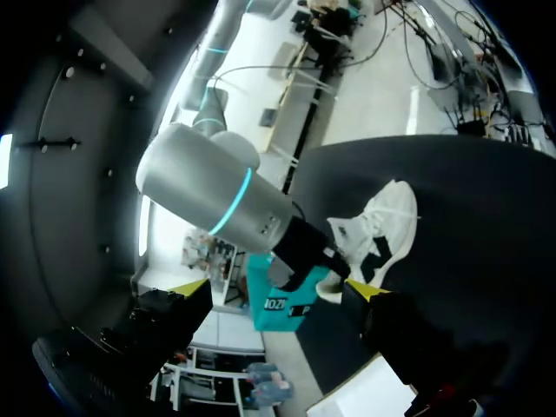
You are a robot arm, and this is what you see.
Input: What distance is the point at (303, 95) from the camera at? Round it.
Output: Estimated at 299 centimeters.
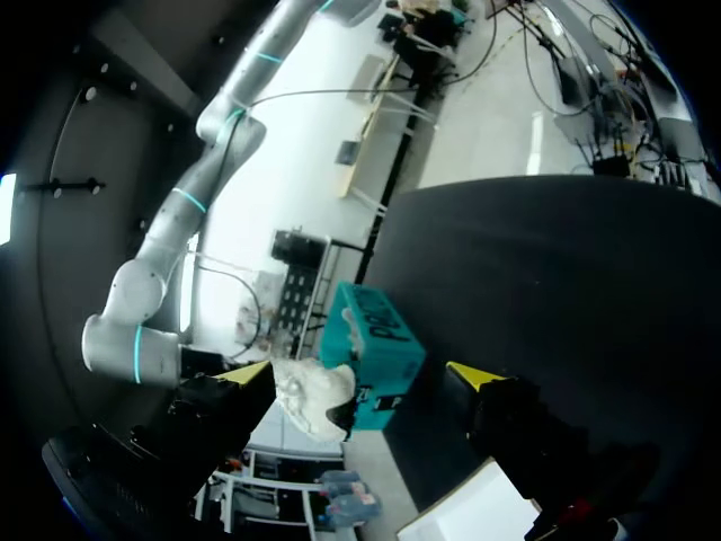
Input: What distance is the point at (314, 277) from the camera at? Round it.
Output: Estimated at 289 centimeters.
